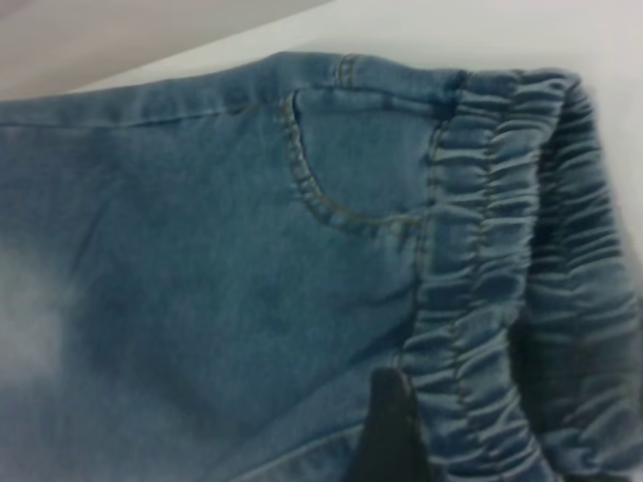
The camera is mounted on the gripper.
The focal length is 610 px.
(1) Estimate the distance from the camera to pixel (x=559, y=140).
Solution: about 23.9 cm
(2) Where along the depth axis is pixel (x=639, y=244), counting from the camera?
Solution: about 22.0 cm
(3) Say the depth of pixel (x=496, y=92).
Solution: about 24.9 cm
(4) From the camera's point of view, which is nearer: pixel (x=360, y=41) or pixel (x=544, y=216)?
Solution: pixel (x=544, y=216)
(5) Compute the depth of pixel (x=492, y=434) in camera coordinates.
Solution: about 19.7 cm
